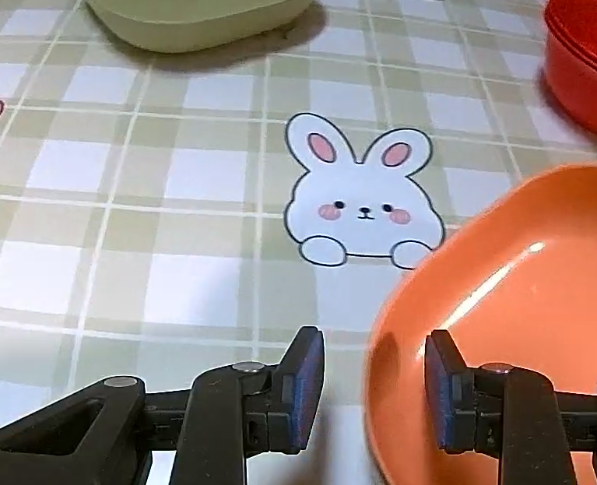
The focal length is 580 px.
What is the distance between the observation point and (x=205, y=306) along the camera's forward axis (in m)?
0.202

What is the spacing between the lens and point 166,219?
0.738 ft

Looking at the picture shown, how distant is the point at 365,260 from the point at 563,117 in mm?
170

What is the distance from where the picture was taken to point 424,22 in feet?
1.176

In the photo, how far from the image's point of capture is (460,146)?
0.918 feet

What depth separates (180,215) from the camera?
0.227m

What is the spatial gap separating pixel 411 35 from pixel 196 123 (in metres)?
0.159

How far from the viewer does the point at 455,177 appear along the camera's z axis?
265mm

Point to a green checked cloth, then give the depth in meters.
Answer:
(72, 208), 0.221 meters

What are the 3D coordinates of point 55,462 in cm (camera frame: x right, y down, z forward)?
(-3.3, 3.0, 7.0)

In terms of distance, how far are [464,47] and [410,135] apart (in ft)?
0.351

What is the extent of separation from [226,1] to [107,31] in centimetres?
7.7

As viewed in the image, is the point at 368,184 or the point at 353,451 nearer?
the point at 353,451

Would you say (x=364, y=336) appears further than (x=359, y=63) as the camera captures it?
No

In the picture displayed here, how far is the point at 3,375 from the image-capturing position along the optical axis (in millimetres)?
170

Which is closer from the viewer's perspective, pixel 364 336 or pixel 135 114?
pixel 364 336

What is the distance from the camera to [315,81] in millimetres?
298

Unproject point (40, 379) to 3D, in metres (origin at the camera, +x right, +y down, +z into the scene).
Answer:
(-0.083, 0.045, 0.173)
